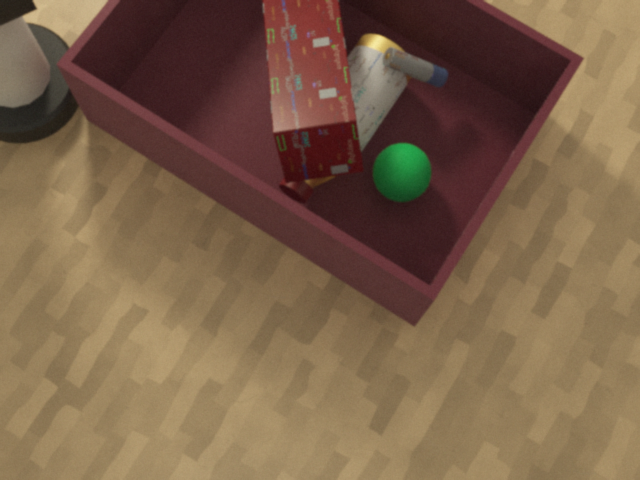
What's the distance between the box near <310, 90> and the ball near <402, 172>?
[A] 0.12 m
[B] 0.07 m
[A]
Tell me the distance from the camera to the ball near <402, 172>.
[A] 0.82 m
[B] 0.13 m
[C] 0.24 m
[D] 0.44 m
[A]
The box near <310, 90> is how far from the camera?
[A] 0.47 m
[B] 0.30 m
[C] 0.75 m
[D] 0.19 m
[C]
